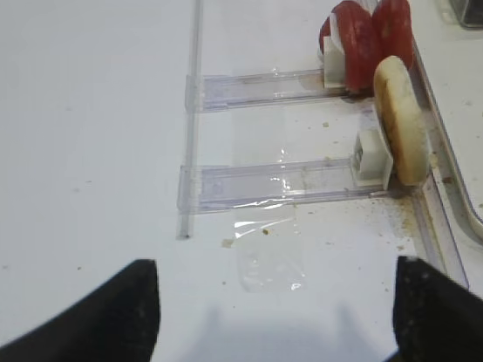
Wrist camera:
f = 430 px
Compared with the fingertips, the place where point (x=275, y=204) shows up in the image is higher.
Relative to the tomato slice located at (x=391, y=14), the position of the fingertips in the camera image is lower.
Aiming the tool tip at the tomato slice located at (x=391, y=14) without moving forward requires 9.4 centimetres to the right and 7.4 centimetres up.
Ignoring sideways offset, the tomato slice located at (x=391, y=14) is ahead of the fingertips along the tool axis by 26.0 centimetres.
